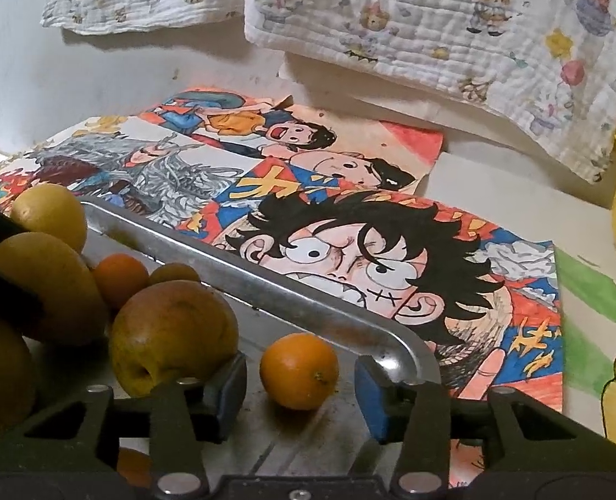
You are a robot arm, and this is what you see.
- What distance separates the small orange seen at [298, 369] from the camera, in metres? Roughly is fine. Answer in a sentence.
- The z-distance from the camera to the small orange seen at [298, 369] is 0.16 m.
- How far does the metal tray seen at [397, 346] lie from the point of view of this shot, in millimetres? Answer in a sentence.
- The depth of the metal tray seen at [397, 346] is 197 mm.
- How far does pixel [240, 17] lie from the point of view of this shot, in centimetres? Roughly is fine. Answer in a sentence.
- The depth of pixel [240, 17] is 48 cm.
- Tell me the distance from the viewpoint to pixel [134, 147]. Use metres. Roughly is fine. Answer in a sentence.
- Relative to the camera, pixel [134, 147] sits at a depth of 0.38 m.
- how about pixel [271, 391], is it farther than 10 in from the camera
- No
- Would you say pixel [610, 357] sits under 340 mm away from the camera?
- Yes
